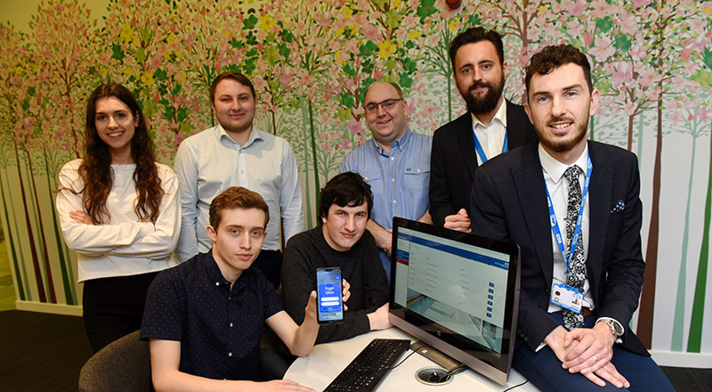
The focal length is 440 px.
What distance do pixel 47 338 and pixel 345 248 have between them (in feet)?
11.5

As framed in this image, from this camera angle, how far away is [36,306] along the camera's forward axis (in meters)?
4.77

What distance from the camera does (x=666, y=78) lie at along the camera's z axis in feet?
9.68

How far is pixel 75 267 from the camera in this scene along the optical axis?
178 inches

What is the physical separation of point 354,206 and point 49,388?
8.89 ft

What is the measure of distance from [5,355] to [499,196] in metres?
4.18

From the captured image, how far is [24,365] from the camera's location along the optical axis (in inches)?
136

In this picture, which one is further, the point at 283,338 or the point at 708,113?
the point at 708,113

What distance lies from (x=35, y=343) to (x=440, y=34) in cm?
428

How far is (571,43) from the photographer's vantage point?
3039 millimetres

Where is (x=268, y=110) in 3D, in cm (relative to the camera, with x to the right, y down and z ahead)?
(-73, -72, 370)

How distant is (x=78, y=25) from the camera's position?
4.07m

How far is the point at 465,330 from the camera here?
1478mm

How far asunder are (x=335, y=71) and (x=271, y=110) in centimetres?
64

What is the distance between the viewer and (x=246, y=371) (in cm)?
179

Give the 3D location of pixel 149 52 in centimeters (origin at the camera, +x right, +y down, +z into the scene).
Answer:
(-182, -127, 390)

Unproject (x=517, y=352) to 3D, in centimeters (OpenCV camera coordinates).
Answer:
(56, 54, 153)

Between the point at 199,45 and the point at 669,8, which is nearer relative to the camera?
the point at 669,8

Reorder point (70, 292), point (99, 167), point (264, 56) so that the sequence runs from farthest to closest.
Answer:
point (70, 292) > point (264, 56) > point (99, 167)

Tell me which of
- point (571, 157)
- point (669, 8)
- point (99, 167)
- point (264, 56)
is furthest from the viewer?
point (264, 56)

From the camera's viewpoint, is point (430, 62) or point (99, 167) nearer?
point (99, 167)

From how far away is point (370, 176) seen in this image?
270cm

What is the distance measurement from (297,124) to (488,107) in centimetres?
182
